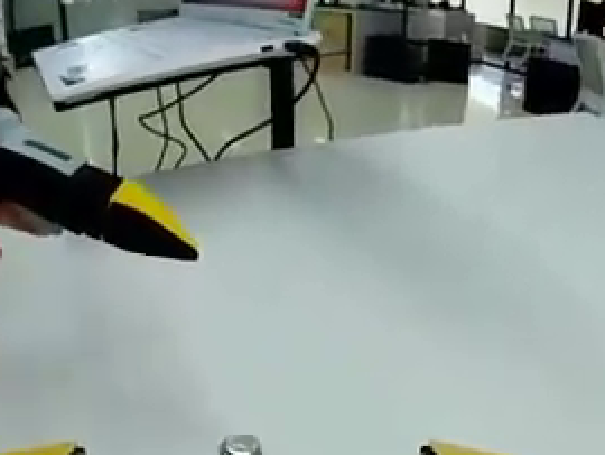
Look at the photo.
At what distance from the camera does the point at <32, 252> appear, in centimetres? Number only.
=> 38.0
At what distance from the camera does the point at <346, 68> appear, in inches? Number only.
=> 193.1
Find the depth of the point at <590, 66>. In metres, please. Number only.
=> 2.380
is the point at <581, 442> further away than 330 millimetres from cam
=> No.
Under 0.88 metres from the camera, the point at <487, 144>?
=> Yes.
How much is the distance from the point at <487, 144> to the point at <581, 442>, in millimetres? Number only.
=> 527
